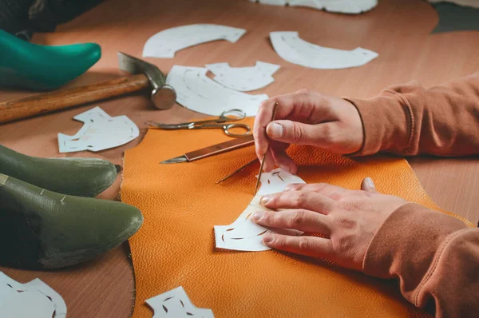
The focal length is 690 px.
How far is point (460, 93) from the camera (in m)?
0.86
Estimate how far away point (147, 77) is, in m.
0.99
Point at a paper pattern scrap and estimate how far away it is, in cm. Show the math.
Position in the image: (318, 53)
Edge pixels: (272, 44), (375, 57)
Apparent size = √((375 − 272)² + (57 − 44)²) = 104 px
Actual size ≈ 16.9 cm
Distance from the camera = focal length × actual size ÷ apparent size = 690 × 16.9 ÷ 104 = 112.1 cm
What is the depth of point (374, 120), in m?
0.82
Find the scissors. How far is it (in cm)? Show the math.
Position in the image: (211, 124)
Edge pixels: (150, 125), (248, 125)
Apparent size = 248 − 150 = 98 px
Actual size ≈ 13.1 cm
Distance from the camera = focal length × actual size ÷ apparent size = 690 × 13.1 ÷ 98 = 92.2 cm
